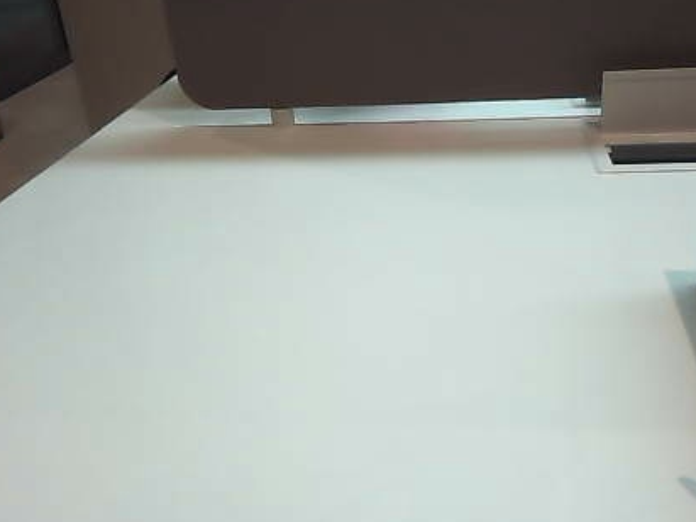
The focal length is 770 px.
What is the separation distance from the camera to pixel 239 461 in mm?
358

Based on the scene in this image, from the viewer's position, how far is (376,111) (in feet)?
2.771

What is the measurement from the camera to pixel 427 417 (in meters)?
0.373

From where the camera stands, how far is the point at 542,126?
76.0 centimetres

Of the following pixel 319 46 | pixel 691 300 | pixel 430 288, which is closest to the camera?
pixel 691 300

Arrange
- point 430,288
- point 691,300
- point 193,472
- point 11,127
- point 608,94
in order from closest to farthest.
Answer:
point 193,472 → point 691,300 → point 430,288 → point 608,94 → point 11,127

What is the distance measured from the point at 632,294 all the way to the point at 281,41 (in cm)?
47.2

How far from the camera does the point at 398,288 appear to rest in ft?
1.615

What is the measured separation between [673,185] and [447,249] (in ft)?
0.667

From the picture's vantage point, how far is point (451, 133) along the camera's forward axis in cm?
76.7

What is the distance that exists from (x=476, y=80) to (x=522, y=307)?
37.2cm

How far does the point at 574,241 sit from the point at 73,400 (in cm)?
33.7

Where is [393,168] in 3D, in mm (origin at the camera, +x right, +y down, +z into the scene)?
(41, -83, 691)

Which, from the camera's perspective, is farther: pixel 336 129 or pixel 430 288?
pixel 336 129

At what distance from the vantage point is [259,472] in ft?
1.149

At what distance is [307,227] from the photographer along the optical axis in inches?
23.29

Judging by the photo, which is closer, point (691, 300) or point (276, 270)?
point (691, 300)

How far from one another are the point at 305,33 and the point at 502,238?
34.9 cm

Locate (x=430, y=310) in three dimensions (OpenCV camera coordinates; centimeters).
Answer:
(5.0, 3.0, 46.4)

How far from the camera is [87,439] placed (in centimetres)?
38.3

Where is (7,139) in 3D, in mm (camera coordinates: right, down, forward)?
(-1233, -438, 2869)

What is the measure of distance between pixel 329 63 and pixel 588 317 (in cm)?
44.8
